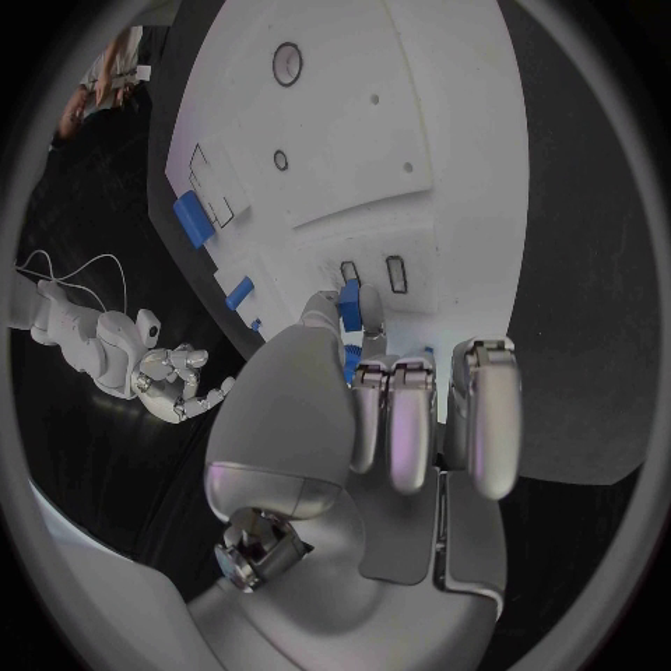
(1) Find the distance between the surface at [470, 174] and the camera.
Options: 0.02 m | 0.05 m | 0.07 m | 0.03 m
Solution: 0.07 m
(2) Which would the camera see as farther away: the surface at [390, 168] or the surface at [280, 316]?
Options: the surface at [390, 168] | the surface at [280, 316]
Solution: the surface at [280, 316]
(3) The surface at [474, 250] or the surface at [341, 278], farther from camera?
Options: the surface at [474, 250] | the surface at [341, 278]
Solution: the surface at [341, 278]
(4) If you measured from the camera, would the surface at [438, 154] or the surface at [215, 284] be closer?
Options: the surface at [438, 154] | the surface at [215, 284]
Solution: the surface at [438, 154]
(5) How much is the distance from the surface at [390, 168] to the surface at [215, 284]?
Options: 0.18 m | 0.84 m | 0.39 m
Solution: 0.39 m
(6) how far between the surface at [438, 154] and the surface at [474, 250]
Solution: 0.05 m
